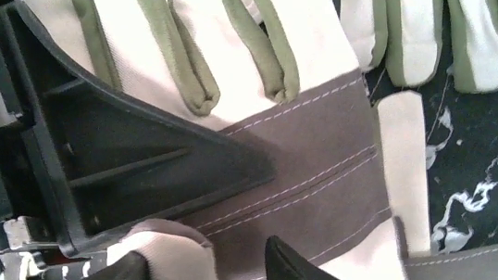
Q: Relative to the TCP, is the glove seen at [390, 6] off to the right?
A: yes
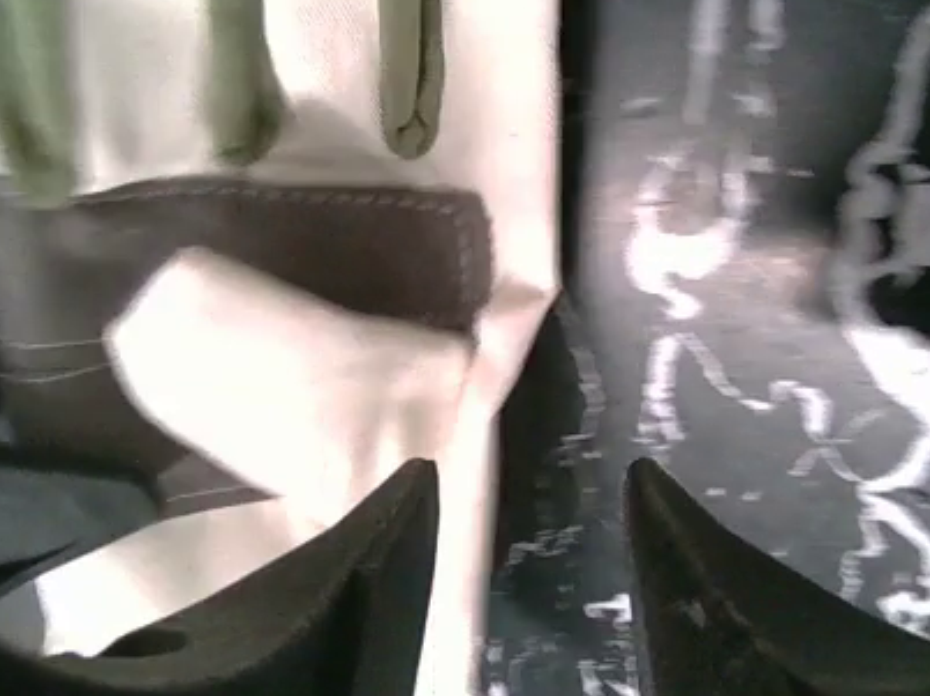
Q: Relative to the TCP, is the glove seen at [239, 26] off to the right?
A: no
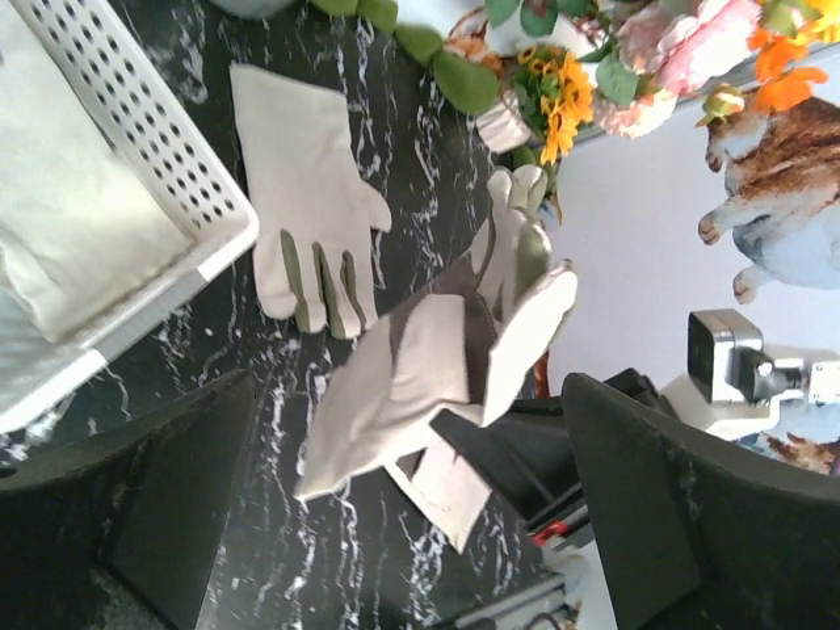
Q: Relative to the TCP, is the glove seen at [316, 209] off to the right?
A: no
